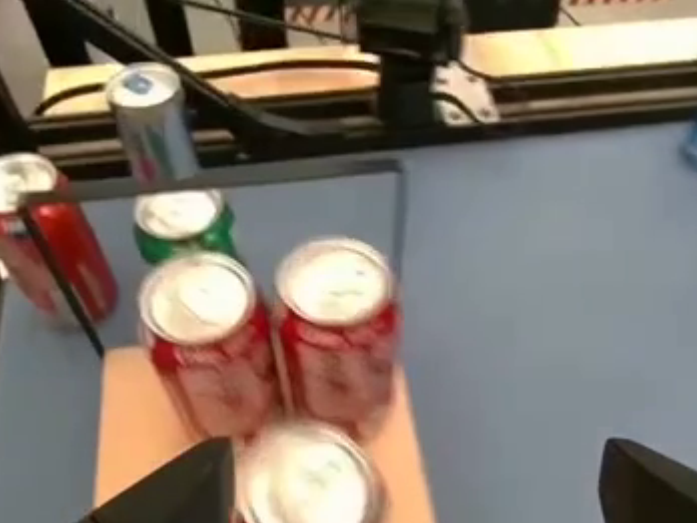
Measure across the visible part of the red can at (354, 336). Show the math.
Real span ~ 5.9 cm
Edges: (281, 340), (399, 335)
Span in the image = sqrt((399 - 281)**2 + (340 - 335)**2) = 118 px
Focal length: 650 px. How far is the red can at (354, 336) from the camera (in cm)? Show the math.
Distance = focal length * real span / span in the image = 650 * 5.9 / 118 = 32.5 cm
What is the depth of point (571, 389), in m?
0.474
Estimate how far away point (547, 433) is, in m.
0.454
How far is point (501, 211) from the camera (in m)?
0.575
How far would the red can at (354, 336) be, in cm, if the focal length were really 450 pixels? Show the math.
Distance = focal length * real span / span in the image = 450 * 5.9 / 118 = 22.5 cm
